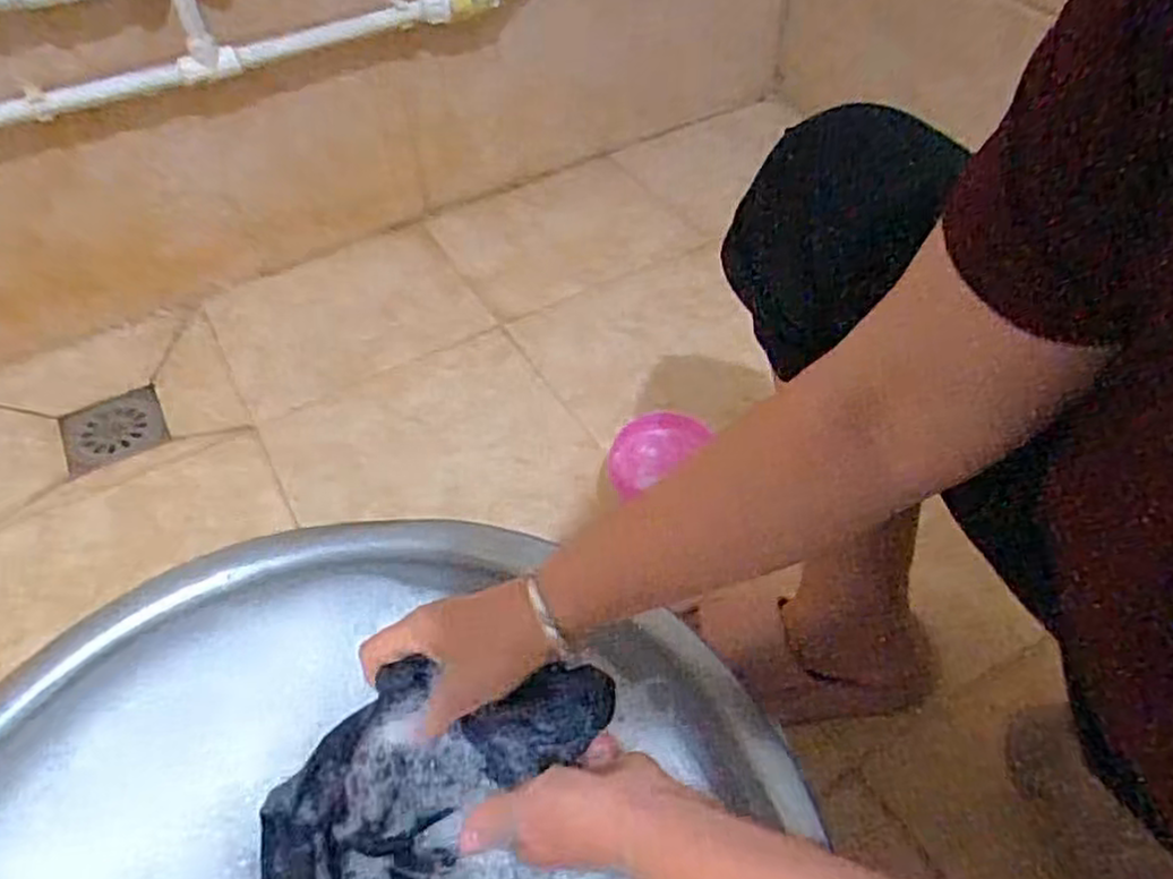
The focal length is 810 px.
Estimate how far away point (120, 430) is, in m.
0.882
